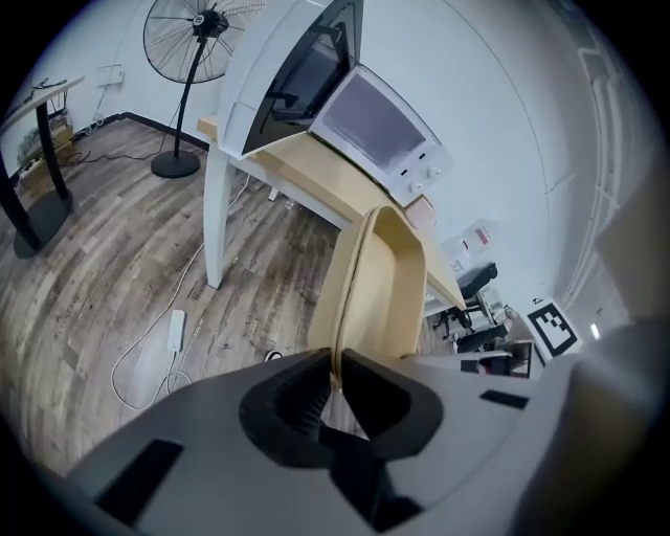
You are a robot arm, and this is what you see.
which one closer to camera, the spot at pixel (341,144) or the spot at pixel (231,332)? The spot at pixel (341,144), by the look of it.
Estimate the distance from the camera to the spot at pixel (205,267). [meters] Looks like 0.736 meters.
What is the depth value of the spot at pixel (266,139), in meters? Depth: 0.184 meters.
Work out how far the spot at pixel (404,240) is from the camera's viewpoint. [meters] Looks like 0.174 meters.
Which is farther out, the spot at pixel (305,318) or the spot at pixel (442,280)? The spot at pixel (305,318) is further away.
What is the true 3D distance from the spot at pixel (341,144) to the spot at pixel (205,267), in meters? About 0.888 meters apart.
I want to know how far the spot at pixel (404,240) is from the spot at pixel (231,332). [meters] It comes to 0.861 meters.
